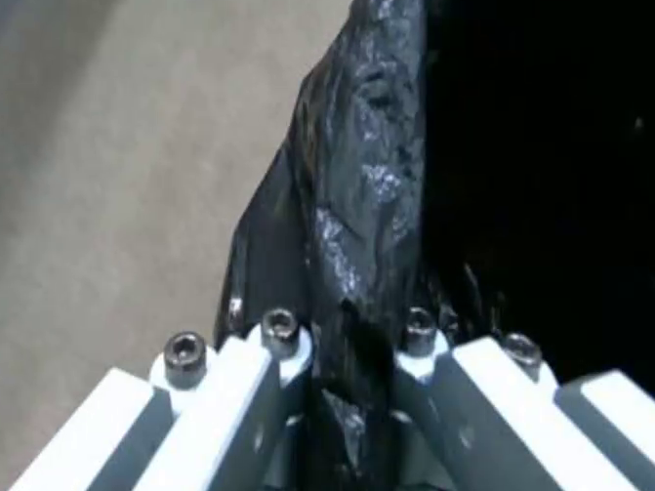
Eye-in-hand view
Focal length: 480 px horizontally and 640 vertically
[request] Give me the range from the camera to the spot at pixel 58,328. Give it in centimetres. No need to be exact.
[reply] Estimated at 43 cm.
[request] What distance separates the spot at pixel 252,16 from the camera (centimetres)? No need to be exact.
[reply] That's 59 cm.
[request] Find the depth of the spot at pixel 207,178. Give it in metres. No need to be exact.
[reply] About 0.50 m from the camera.
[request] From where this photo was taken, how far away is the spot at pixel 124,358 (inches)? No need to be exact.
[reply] Somewhere near 17 in.
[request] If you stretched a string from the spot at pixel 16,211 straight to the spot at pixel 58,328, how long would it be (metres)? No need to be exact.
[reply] Straight line: 0.12 m.
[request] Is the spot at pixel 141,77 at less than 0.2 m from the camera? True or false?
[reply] false
